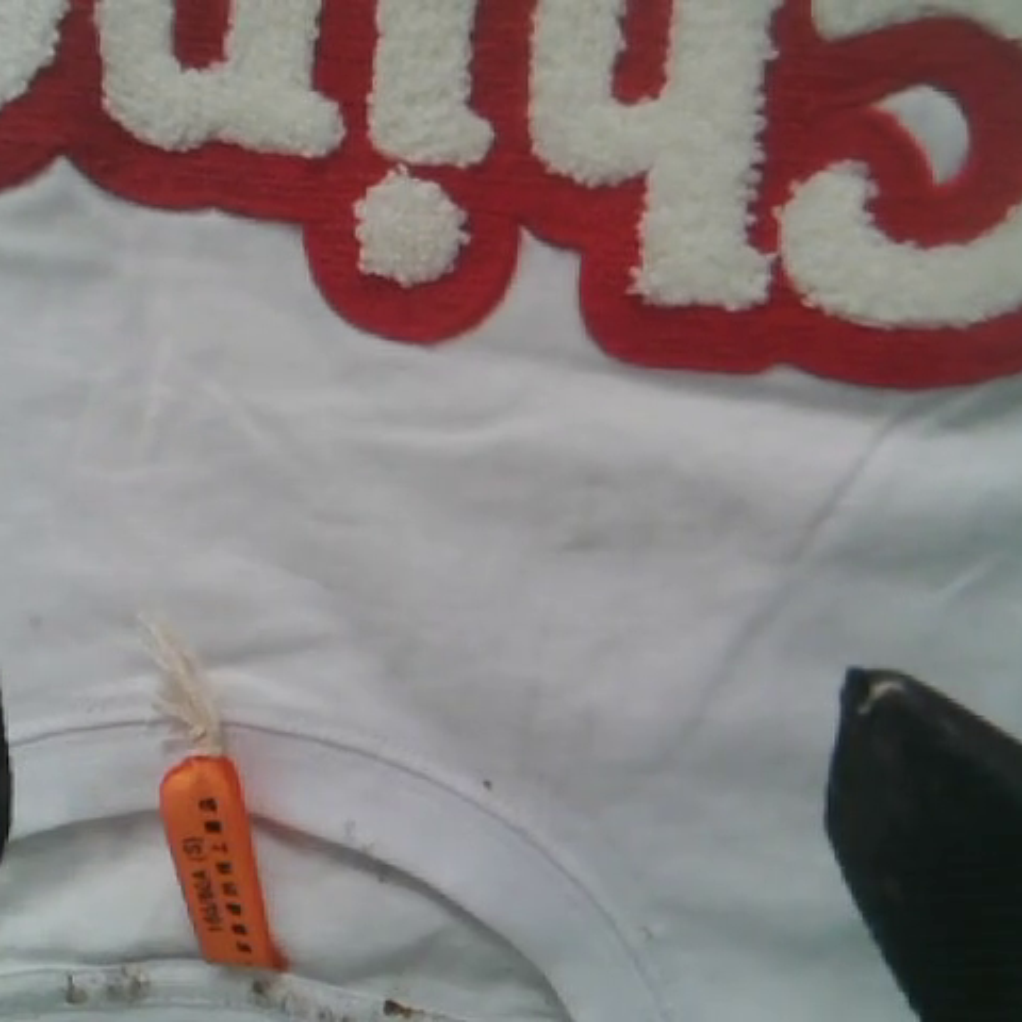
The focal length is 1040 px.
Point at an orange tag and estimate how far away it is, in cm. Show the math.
Position in the image: (218, 863)
Endpoints: (179, 878), (253, 859)
Apparent size = sqrt((253 - 179)^2 + (878 - 859)^2) = 76 px
Real size ≈ 1.4 cm
Distance from the camera = focal length * real size / apparent size = 1040 * 1.4 / 76 = 19.2 cm
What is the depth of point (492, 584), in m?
0.195
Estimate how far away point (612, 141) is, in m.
0.181
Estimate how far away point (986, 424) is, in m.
0.185
